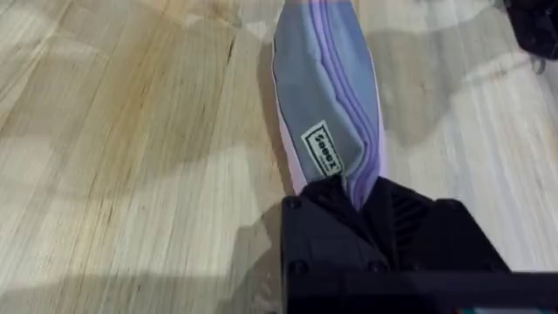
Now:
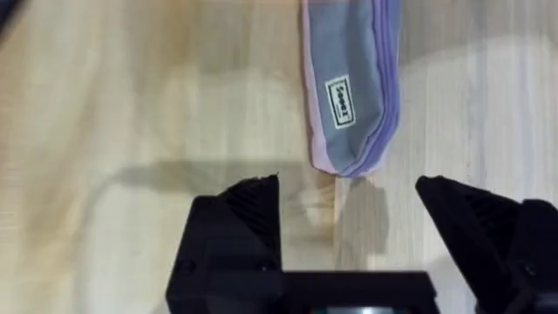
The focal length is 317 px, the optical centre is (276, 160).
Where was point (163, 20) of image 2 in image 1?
[118, 63]
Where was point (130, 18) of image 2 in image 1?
[77, 55]
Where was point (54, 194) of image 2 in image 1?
out of view
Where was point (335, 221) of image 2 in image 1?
out of view
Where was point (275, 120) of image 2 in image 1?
[242, 188]
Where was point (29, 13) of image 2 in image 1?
out of view
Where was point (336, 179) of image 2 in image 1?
hidden
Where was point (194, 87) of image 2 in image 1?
[143, 139]
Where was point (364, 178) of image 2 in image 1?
hidden
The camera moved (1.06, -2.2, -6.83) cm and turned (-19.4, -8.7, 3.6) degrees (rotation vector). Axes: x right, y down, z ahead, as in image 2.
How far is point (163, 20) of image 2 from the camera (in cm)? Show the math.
Same point in image 1: (118, 63)
Lens distortion: small
With the camera's turn undone = (118, 63) rotated by (19.4, 8.7, -3.6) degrees = (144, -51)
Parallax in y = -51 − 20 = -71 px
Pixels from centre = -51 − 160 = -211 px
Depth = (focal length × move down − pixels from centre × move ahead) / parallax = (317 × (-2.2) − (-211) × (-6.83)) / (-71) = (-697.4 − 1441.13) / (-71) = -2138.53 / (-71) = 30.1 cm
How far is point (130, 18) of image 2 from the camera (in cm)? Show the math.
Same point in image 1: (77, 55)
Lens distortion: small
With the camera's turn undone = (77, 55) rotated by (19.4, 8.7, -3.6) degrees = (101, -54)
Parallax in y = -54 − 18 = -72 px
Pixels from centre = -54 − 160 = -214 px
Depth = (focal length × move down − pixels from centre × move ahead) / parallax = (317 × (-2.2) − (-214) × (-6.83)) / (-72) = (-697.4 − 1461.62) / (-72) = -2159.02 / (-72) = 30.0 cm
